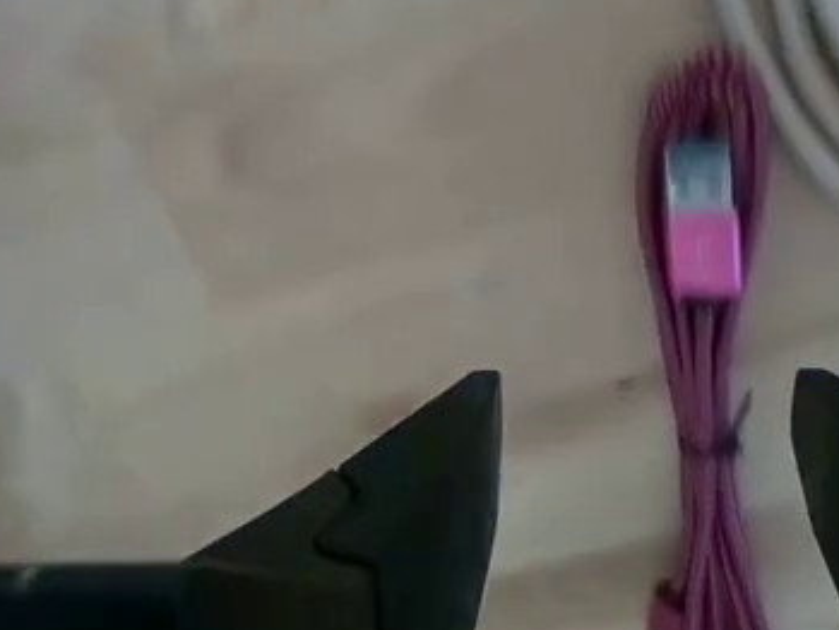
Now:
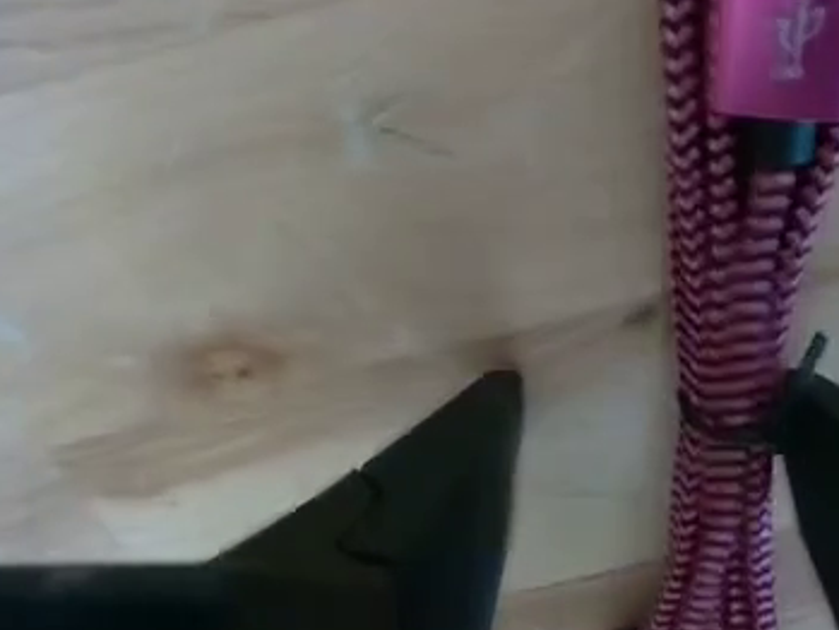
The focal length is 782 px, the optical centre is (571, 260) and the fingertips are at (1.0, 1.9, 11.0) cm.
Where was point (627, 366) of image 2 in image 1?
[631, 411]
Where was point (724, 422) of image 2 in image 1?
[698, 446]
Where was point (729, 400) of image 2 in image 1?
[698, 433]
